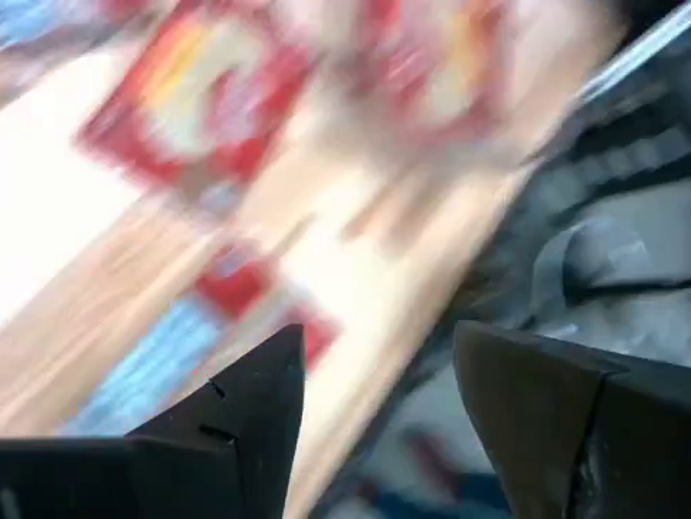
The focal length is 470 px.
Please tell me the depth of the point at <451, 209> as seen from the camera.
0.498 m.
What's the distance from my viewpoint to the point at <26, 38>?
0.293 m.
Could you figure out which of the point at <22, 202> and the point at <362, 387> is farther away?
The point at <362, 387>.
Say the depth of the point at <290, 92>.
0.405 m.
